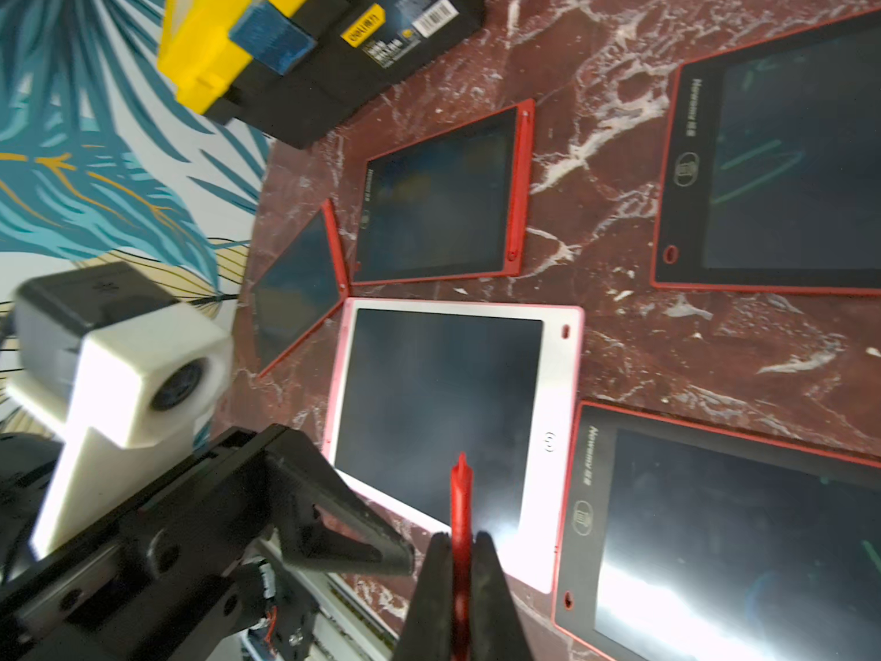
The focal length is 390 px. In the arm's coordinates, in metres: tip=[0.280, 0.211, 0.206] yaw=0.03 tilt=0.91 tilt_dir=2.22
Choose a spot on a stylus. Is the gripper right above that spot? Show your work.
Stylus: at (460, 488)
Spot straight below the gripper: (643, 481)
Gap right in the image ≈ 0.008 m (measured parallel to the ground, though from here the point appears left of the landing spot)
Gap up in the image ≈ 0.015 m
Image right, in the arm's axes = (cos(yaw), sin(yaw)) = (cos(0.03), sin(0.03)) = (1.000, 0.030)
Image up, in the arm's axes = (-sin(yaw), cos(yaw)) = (-0.030, 1.000)
Move = gap right × image right + gap up × image up = 0.008 × (1.000, 0.030) + 0.015 × (-0.030, 1.000) = (0.008, 0.015) m
Goal = tip + move = (0.280, 0.211) + (0.008, 0.015) = (0.288, 0.226) m
Length of the move = √(0.008² + 0.015²) = 0.017 m
Lined up (within 0.02 m)? 0.017 < 0.02, so yes
